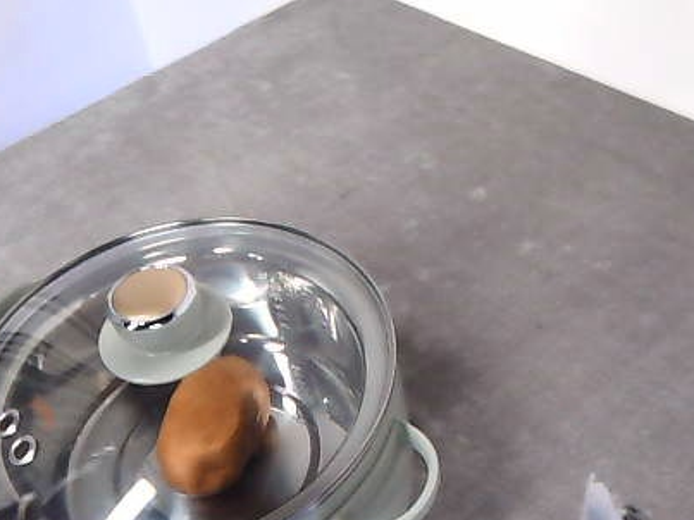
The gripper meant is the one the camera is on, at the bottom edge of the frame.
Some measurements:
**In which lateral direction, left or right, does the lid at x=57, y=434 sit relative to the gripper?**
left

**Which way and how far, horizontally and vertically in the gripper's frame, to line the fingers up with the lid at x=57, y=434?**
157 mm left; 133 mm down

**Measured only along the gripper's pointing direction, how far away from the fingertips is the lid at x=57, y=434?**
approx. 304 mm

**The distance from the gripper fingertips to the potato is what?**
approx. 310 mm

